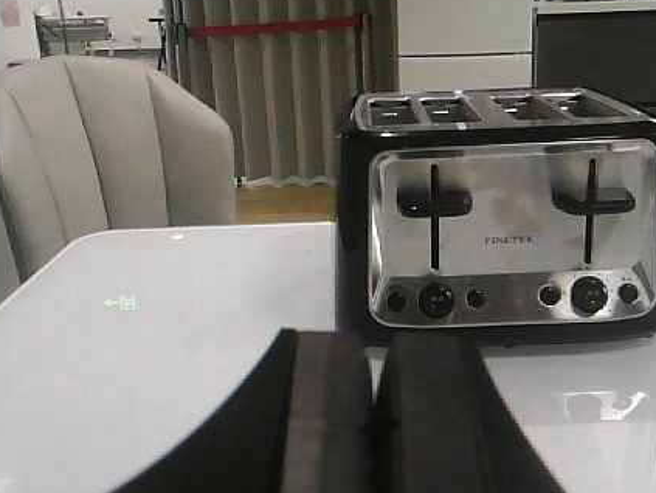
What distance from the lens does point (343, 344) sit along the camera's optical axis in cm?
11.4

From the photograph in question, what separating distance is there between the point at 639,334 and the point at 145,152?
51.52 inches

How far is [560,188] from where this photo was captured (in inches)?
21.50

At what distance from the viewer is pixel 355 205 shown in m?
0.557

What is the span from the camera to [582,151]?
1.752ft

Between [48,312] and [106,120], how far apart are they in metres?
0.998

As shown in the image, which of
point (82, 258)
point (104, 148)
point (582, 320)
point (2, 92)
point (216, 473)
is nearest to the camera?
point (216, 473)

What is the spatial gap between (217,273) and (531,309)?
13.69 inches

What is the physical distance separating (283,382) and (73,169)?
1576mm

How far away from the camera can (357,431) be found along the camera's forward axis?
93 millimetres

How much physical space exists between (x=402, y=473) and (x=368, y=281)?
0.489 m

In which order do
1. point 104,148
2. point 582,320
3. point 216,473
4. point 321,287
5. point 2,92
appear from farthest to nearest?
point 104,148 → point 2,92 → point 321,287 → point 582,320 → point 216,473

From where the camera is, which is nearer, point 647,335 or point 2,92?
point 647,335

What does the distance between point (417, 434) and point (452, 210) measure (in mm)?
457

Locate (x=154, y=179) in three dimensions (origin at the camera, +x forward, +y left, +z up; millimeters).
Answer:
(1706, 382, 150)

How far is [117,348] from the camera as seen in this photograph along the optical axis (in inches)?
25.05

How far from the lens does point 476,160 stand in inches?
21.31

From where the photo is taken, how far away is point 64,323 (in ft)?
2.268

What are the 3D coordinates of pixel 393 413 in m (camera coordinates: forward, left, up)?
(0.094, -0.008, -0.020)

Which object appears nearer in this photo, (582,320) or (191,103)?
(582,320)

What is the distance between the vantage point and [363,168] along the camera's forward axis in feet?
1.803

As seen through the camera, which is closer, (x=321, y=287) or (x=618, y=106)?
(x=618, y=106)

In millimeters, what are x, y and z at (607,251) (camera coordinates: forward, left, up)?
(561, -210, -4)
